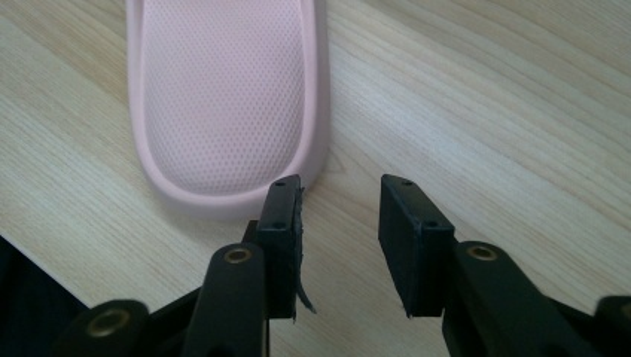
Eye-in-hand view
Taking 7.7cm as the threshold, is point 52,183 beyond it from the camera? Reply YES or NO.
YES.

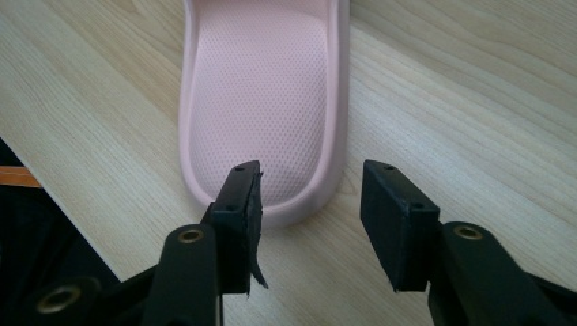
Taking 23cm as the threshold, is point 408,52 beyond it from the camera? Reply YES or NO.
NO.

